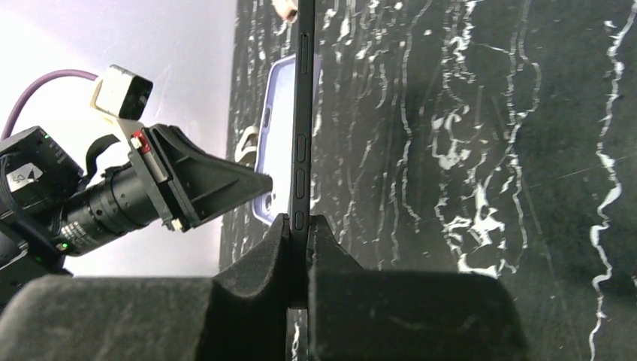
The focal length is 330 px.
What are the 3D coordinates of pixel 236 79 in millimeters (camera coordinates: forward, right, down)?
(671, -171, -216)

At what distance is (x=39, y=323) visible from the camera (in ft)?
0.100

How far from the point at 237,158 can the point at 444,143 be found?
39.3 cm

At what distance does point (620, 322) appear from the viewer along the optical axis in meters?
0.150

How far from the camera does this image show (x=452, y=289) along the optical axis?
1.30 inches

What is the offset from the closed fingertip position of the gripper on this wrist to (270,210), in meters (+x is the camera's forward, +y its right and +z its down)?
(0.194, -0.044, 0.011)

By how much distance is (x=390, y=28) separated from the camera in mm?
288

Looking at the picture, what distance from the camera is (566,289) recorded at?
6.64 inches

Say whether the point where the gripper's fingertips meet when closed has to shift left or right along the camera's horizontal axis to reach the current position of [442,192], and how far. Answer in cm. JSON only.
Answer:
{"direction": "right", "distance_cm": 9.7}

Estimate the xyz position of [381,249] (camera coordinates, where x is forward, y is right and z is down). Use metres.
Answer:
(0.288, 0.056, 0.058)

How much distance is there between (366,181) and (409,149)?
0.195 feet

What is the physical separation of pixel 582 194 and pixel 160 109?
0.699 metres

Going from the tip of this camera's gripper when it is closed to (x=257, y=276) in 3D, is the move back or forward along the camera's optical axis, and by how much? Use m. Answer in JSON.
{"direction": "back", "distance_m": 0.071}

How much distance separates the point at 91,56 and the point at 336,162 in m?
0.549

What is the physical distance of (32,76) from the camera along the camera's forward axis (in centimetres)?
55.8

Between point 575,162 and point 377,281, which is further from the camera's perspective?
point 575,162

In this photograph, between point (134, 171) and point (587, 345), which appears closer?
point (587, 345)

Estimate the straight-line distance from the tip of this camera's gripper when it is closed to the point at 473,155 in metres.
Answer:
0.135

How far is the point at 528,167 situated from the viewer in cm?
18.7

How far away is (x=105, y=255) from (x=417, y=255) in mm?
638

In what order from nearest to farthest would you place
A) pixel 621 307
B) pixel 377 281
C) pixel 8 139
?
pixel 377 281, pixel 621 307, pixel 8 139

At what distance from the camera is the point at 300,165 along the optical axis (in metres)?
0.127

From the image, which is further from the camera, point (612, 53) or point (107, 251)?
point (107, 251)

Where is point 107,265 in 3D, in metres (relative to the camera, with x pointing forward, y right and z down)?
(0.643, -0.423, 0.163)

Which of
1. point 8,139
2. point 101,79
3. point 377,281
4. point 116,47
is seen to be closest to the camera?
point 377,281

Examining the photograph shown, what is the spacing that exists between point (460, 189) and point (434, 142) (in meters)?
0.041

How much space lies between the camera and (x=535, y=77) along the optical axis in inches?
7.29
